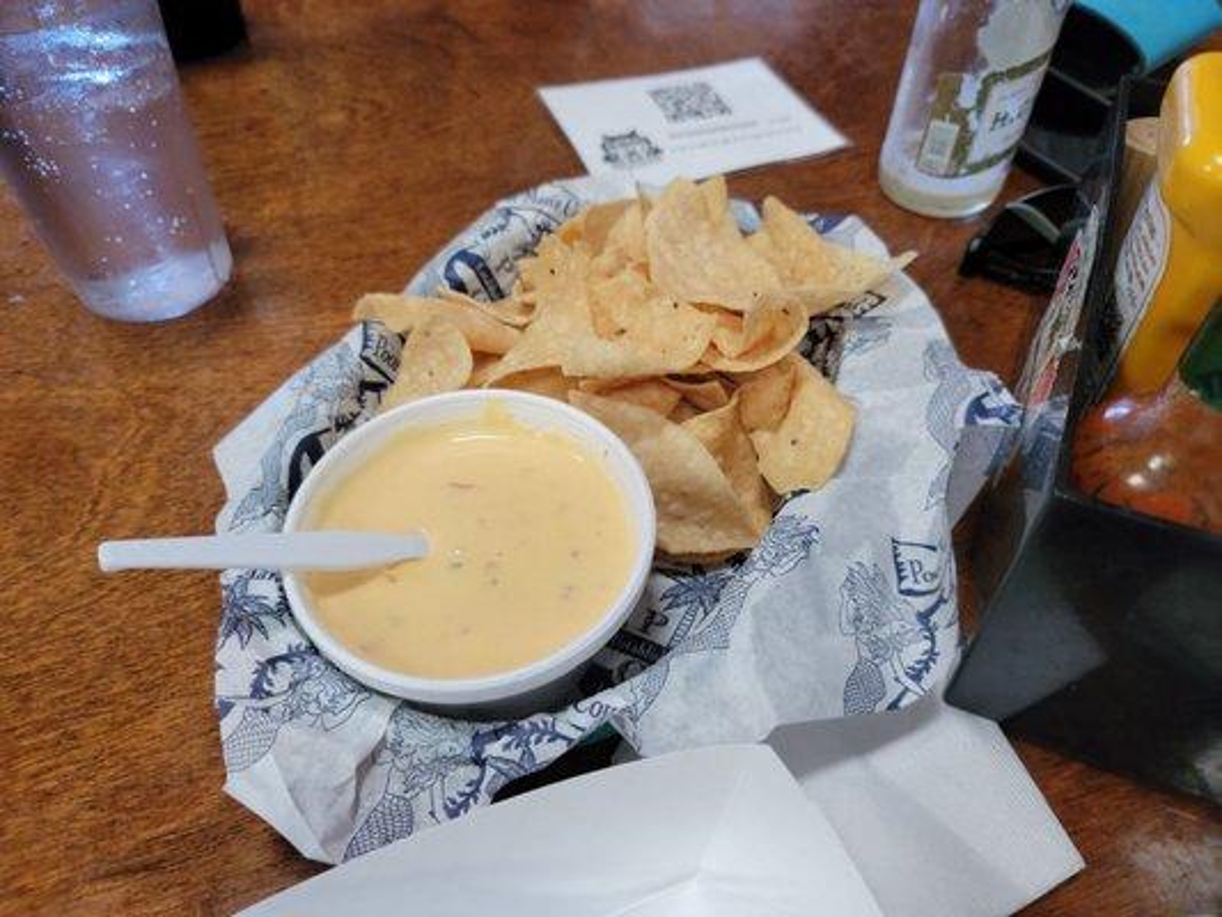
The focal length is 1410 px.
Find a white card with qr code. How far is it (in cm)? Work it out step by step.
Position in the image: (688, 122)
Opposite edges: (560, 122), (835, 129)
Size in the image = sqrt((835 - 560)^2 + (129 - 122)^2) = 275 px
Real size ≈ 13.0 cm
Depth = focal length * real size / size in the image = 1410 * 13.0 / 275 = 66.7 cm
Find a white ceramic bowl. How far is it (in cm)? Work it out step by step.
Position in the image: (533, 675)
Opposite edges: (409, 698), (560, 404)
Size in the image = sqrt((560 - 409)^2 + (698 - 404)^2) = 331 px
Real size ≈ 9.5 cm
Depth = focal length * real size / size in the image = 1410 * 9.5 / 331 = 40.5 cm
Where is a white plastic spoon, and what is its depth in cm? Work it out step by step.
Position in the image: (264, 551)
Opposite edges: (99, 555), (427, 546)
Size in the image = sqrt((427 - 99)^2 + (555 - 546)^2) = 328 px
Real size ≈ 9.3 cm
Depth = focal length * real size / size in the image = 1410 * 9.3 / 328 = 40.0 cm
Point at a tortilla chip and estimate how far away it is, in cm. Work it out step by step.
Position in the image: (677, 480)
Opposite edges: (585, 393), (737, 549)
Size in the image = sqrt((737 - 585)^2 + (549 - 393)^2) = 218 px
Real size ≈ 6.9 cm
Depth = focal length * real size / size in the image = 1410 * 6.9 / 218 = 44.6 cm
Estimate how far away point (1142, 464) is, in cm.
36.6
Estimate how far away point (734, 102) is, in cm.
68.5
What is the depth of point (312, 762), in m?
0.383
